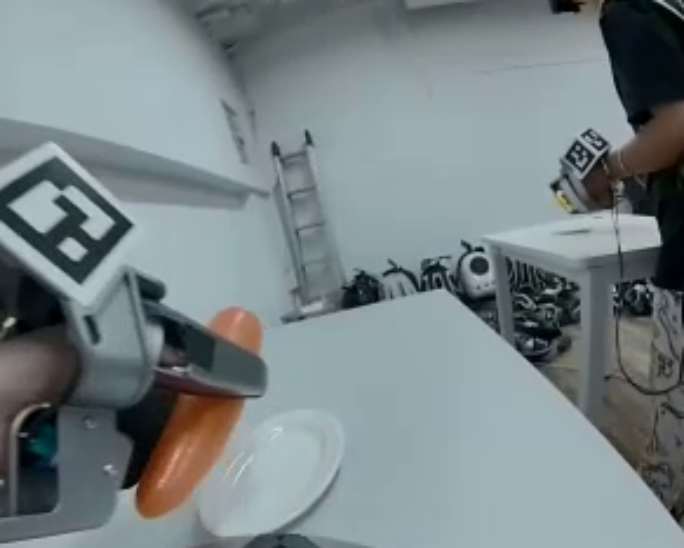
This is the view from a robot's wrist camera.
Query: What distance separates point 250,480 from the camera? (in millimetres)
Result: 260 mm
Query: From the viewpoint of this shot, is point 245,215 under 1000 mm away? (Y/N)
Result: N
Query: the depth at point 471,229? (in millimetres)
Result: 3406 mm
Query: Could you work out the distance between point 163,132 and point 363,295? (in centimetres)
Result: 199.7 cm
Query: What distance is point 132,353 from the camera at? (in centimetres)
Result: 11.8 cm
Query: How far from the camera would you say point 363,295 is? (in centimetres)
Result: 303.8 cm
